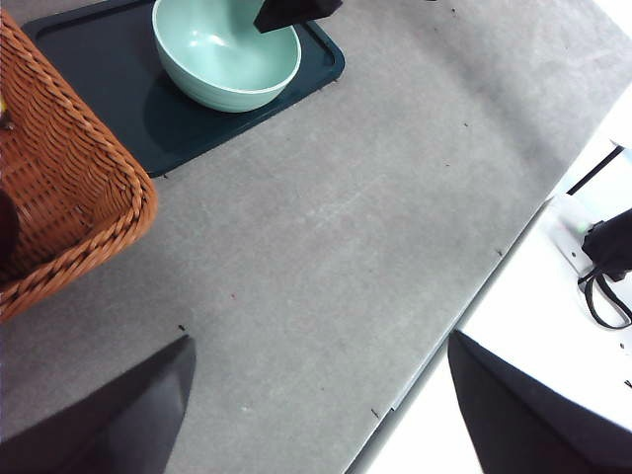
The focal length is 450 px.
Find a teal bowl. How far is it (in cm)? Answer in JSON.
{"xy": [231, 68], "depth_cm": 42.5}
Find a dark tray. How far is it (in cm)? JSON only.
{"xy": [100, 44], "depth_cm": 38.4}
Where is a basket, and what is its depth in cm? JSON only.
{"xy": [84, 197], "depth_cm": 31.0}
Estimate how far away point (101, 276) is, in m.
0.31
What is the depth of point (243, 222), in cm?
37.0
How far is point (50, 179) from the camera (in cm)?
31.7
